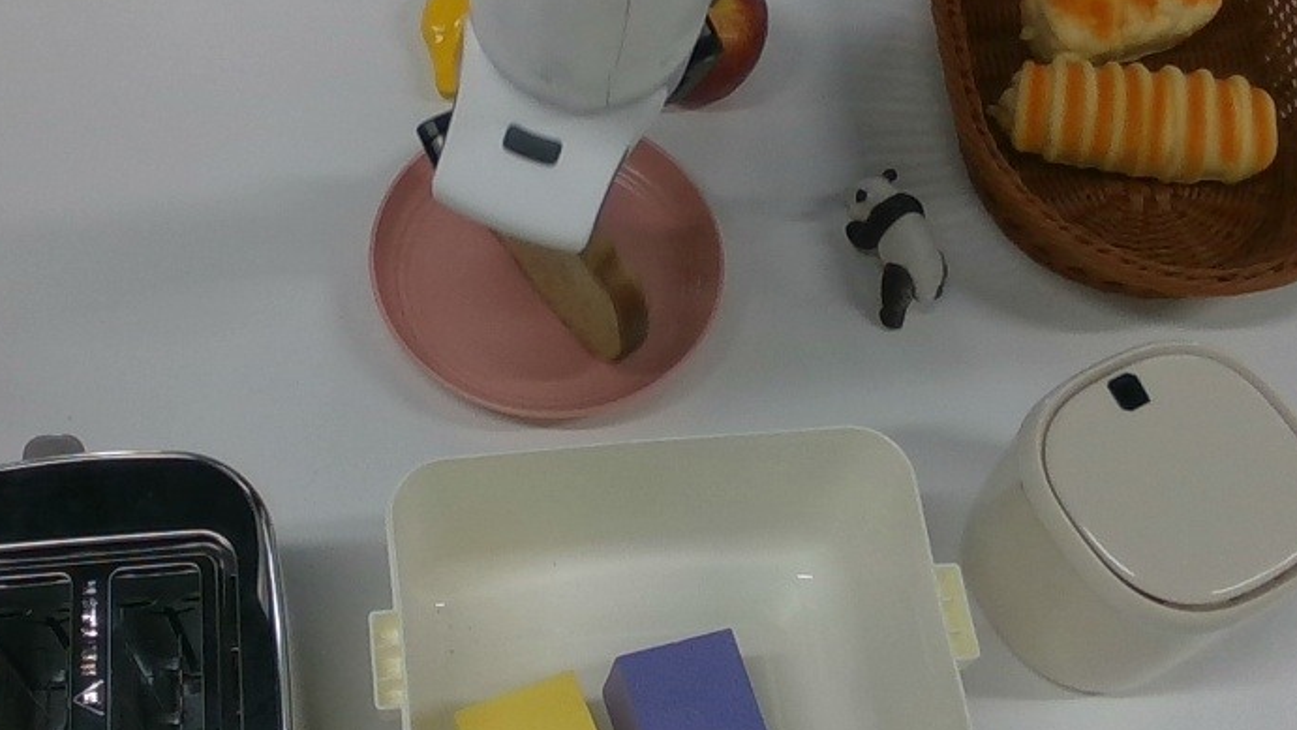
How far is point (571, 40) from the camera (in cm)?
54.0
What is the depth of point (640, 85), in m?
0.600
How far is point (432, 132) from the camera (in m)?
0.735
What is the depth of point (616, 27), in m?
0.526
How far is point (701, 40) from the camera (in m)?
0.737
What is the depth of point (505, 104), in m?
0.618
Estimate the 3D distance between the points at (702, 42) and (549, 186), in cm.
15.7
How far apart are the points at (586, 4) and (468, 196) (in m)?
0.130
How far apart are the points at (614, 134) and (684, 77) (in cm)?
15.5
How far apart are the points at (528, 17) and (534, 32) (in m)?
0.010
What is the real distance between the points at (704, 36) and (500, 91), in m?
0.158
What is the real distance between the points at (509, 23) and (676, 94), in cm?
24.4
